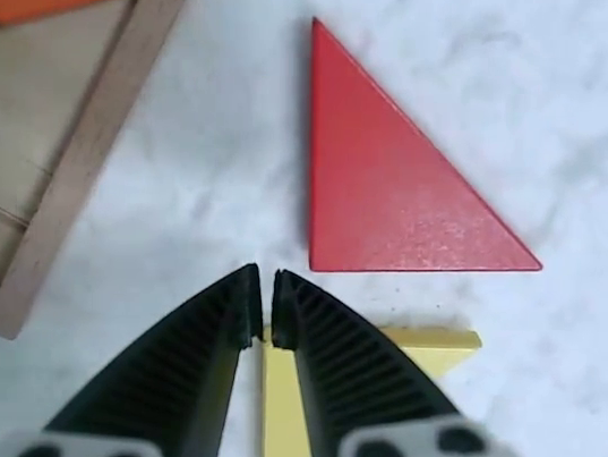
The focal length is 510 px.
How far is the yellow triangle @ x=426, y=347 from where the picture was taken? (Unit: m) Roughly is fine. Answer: 0.16
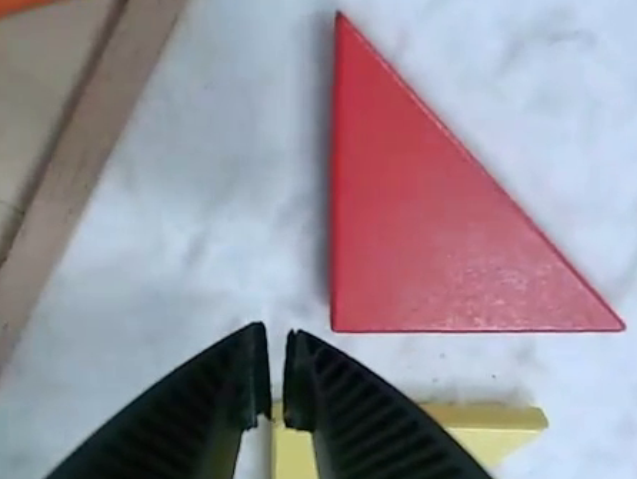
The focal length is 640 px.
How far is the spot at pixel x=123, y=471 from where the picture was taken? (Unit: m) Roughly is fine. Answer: 0.09
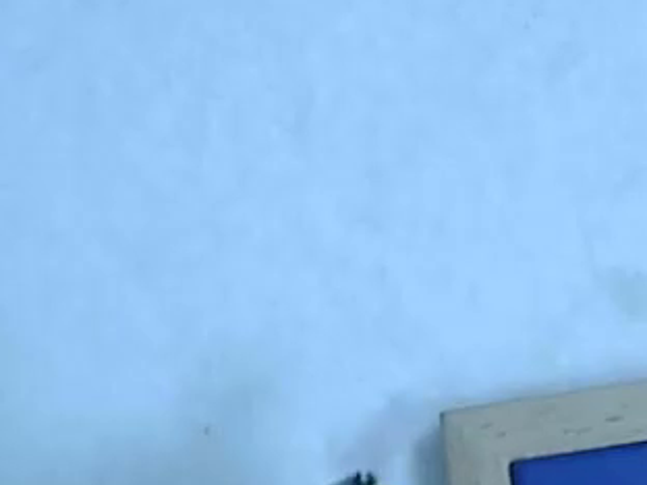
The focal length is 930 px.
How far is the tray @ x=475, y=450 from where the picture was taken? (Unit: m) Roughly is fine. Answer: 0.14
